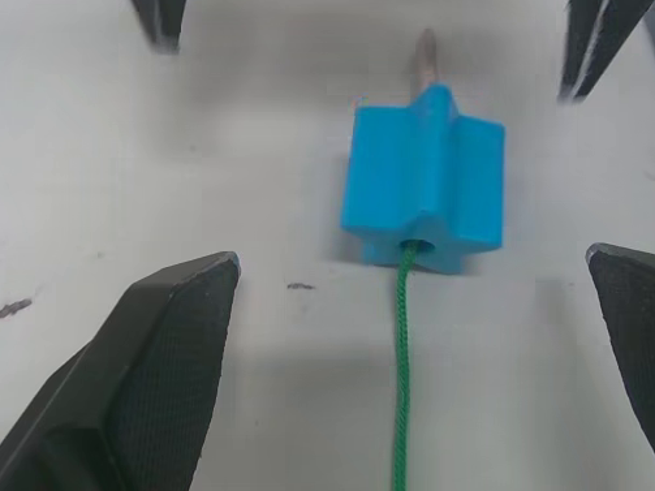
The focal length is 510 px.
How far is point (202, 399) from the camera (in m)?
0.08
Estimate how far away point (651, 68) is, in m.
0.14
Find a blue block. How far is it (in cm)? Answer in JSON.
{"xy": [425, 181], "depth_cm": 8.9}
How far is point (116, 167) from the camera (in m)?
0.12
